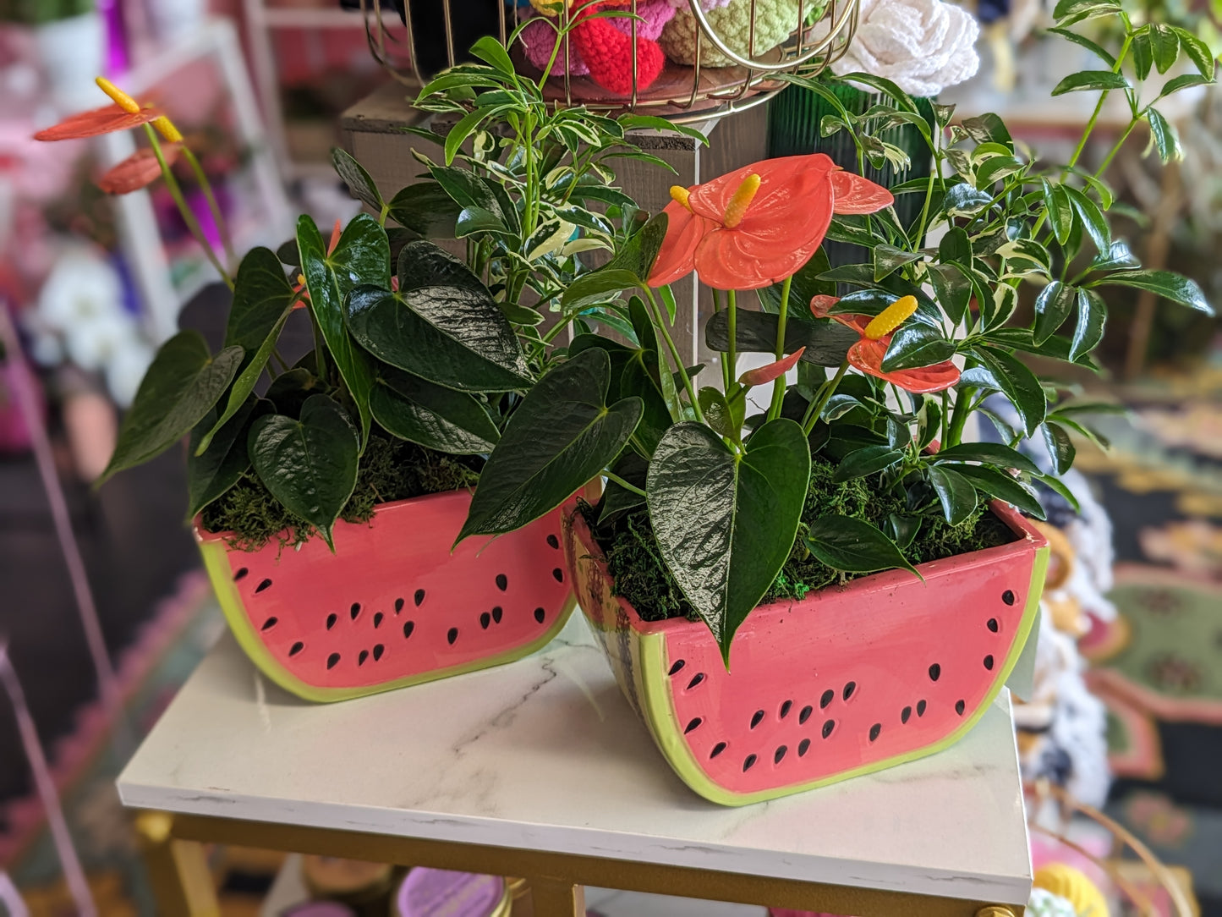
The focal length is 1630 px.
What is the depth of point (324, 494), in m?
0.78
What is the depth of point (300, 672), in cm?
88.4
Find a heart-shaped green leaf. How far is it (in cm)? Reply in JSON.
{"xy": [728, 515], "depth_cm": 69.6}
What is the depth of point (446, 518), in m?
0.86
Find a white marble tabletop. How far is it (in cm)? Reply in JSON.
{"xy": [571, 777], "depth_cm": 85.0}
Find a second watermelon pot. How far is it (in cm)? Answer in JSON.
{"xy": [823, 667], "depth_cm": 79.8}
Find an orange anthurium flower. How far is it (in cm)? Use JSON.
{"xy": [759, 222], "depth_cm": 69.8}
